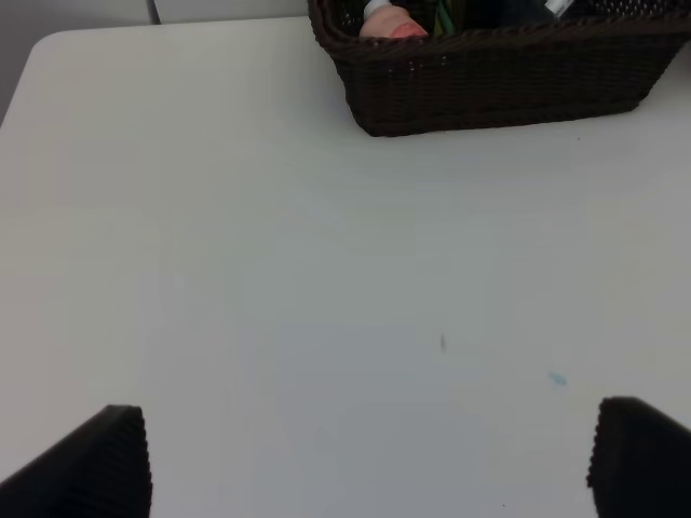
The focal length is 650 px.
- the spot at (337, 191) camera range: 0.49 m
- estimated depth of the spot at (96, 227): 0.47 m
- shallower of the dark basket at (507, 81) and the spot at (175, 367): The spot at (175, 367)
- 3D distance between the dark basket at (507, 81) and the spot at (337, 191): 0.14 m
- range to the spot at (392, 312): 0.42 m
